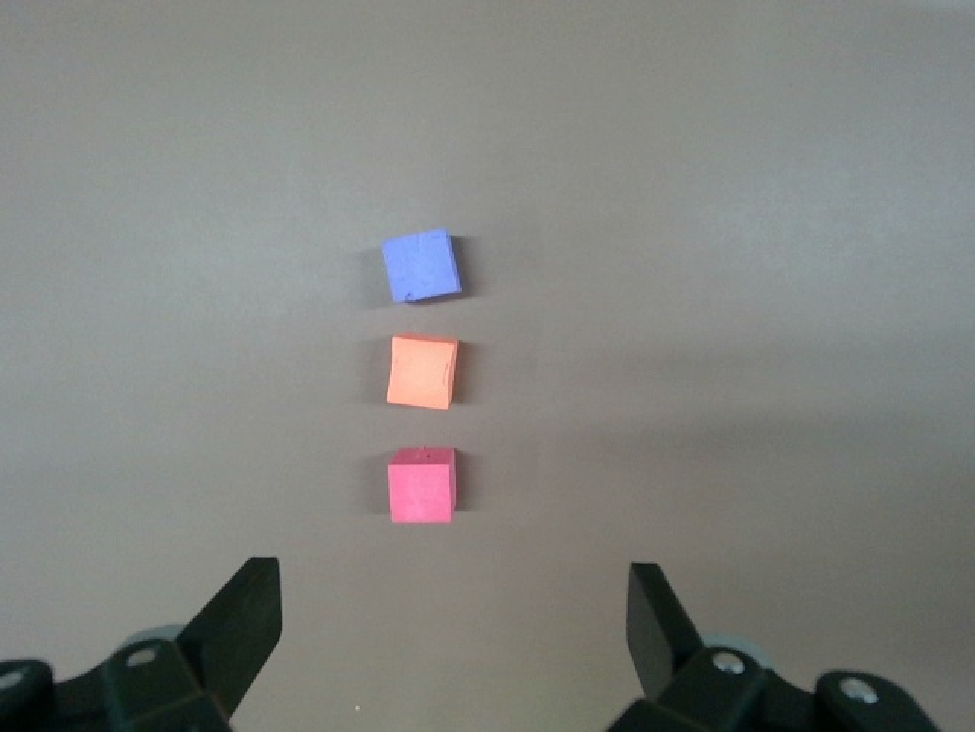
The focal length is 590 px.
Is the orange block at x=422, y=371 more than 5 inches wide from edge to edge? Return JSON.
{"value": false}
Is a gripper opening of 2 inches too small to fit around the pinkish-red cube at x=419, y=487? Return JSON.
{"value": true}
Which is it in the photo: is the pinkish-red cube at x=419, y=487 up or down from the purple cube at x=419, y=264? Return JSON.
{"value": "down"}
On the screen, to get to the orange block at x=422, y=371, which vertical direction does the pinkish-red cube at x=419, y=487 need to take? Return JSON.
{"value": "up"}
